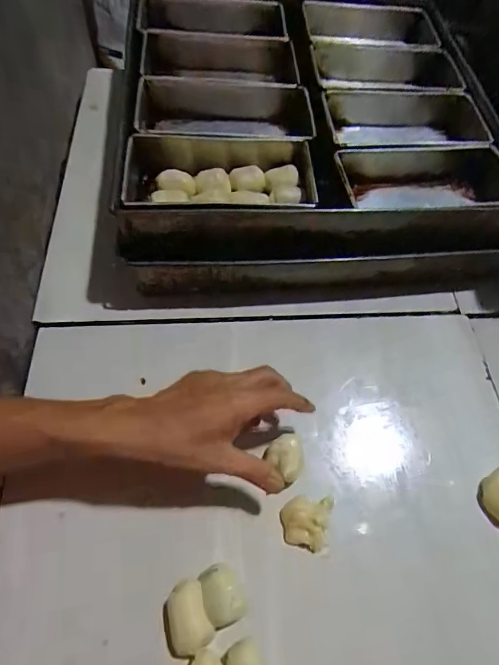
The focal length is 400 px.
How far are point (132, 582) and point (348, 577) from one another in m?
0.213

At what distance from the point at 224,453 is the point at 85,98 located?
589 millimetres

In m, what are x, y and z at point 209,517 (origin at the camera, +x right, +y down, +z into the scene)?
(-0.041, 0.192, 0.416)

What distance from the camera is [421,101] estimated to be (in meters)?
0.539

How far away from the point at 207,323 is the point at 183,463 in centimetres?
19.2

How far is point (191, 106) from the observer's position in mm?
545

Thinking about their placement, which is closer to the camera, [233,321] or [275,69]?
[233,321]

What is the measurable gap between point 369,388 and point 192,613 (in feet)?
1.029

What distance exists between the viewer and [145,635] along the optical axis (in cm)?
36.8

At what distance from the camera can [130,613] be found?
377mm

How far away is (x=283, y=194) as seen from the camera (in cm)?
46.0

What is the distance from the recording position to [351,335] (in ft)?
1.593

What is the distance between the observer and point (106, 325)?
46.1cm

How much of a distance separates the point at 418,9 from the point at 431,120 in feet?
0.744

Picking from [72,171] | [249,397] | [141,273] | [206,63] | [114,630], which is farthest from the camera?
[72,171]

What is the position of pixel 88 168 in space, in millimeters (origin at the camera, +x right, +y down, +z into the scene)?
(-289, -295, 764)

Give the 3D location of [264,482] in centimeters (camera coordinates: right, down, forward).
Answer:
(1.3, 12.5, 33.2)

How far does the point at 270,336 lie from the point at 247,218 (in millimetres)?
146

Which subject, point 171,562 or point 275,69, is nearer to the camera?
point 171,562

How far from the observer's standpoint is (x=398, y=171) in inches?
20.17

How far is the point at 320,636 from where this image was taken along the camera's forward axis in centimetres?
36.7

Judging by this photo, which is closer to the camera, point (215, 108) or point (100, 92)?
point (215, 108)

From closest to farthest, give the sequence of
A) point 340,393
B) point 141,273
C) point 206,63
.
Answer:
point 141,273 → point 340,393 → point 206,63
